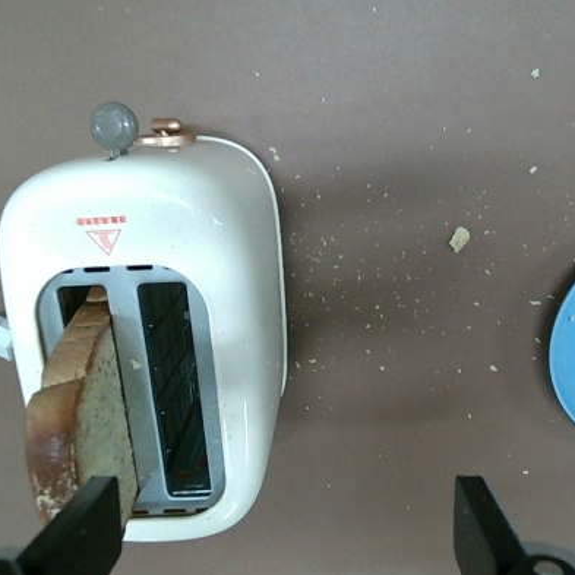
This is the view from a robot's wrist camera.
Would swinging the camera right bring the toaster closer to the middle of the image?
no
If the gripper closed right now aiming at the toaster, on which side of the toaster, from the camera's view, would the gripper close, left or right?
right
